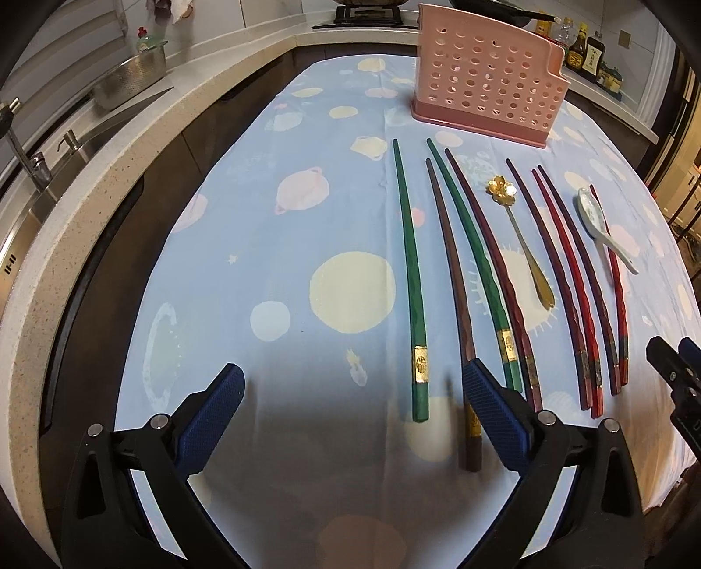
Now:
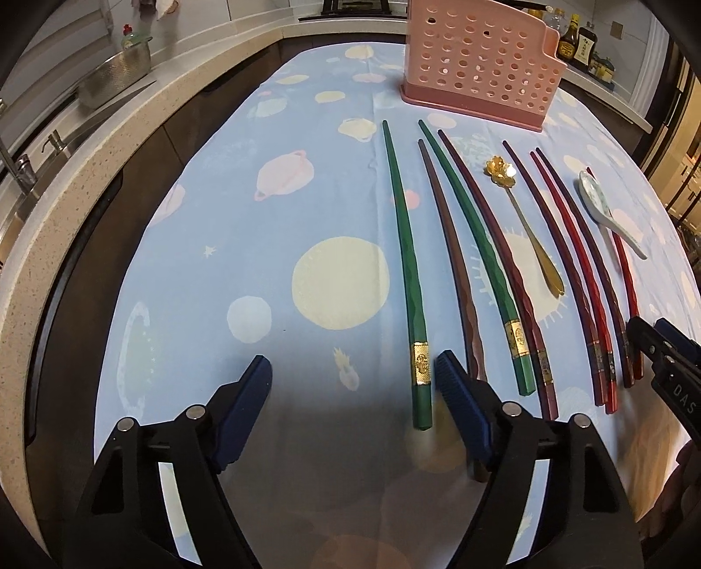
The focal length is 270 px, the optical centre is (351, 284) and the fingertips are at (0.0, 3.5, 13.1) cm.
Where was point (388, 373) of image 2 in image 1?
[392, 372]
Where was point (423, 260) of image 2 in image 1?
[425, 274]
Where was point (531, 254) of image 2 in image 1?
[525, 269]
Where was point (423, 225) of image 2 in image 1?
[427, 242]
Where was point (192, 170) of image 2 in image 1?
[213, 180]
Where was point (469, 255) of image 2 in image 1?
[467, 270]
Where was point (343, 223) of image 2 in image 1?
[355, 238]
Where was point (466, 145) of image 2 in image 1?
[471, 163]
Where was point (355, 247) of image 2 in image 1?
[365, 261]
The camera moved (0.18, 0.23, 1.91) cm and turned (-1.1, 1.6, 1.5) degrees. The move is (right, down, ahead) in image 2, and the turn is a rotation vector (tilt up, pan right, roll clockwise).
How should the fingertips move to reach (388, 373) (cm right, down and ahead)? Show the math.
Same point in image 1: (392, 372)
Lens distortion: small
With the camera's turn undone = (392, 372) rotated by (1.1, -1.6, -1.5) degrees = (386, 365)
Shift in y = 365 − 373 = -8 px, too small to triangulate
Depth by eye ≈ 11.6 cm
Right of the camera ≈ 1.7 cm
Down from the camera ≈ 4.0 cm
From the fingertips = (right, down, depth) − fingertips = (1.7, 4.0, 11.6) − (0.0, 3.5, 13.1) = (1.7, 0.5, -1.5) cm
Is that point where the fingertips would close? yes
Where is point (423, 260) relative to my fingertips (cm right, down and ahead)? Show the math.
Same point in image 1: (425, 274)
Lens distortion: small
With the camera's turn undone = (425, 274) rotated by (1.1, -1.6, -1.5) degrees = (417, 267)
Shift in y = 267 − 260 = 7 px, too small to triangulate
Depth by eye ≈ 14.4 cm
Right of the camera = (x − centre x) × depth / focal length = (423 − 351) × 14.4 / 270 = 3.8 cm
Down from the camera = (y − centre y) × depth / focal length = (260 − 284) × 14.4 / 270 = -1.3 cm
From the fingertips = (right, down, depth) − fingertips = (3.8, -1.3, 14.4) − (0.0, 3.5, 13.1) = (3.8, -4.8, 1.3) cm
Is that point where the fingertips would close? no
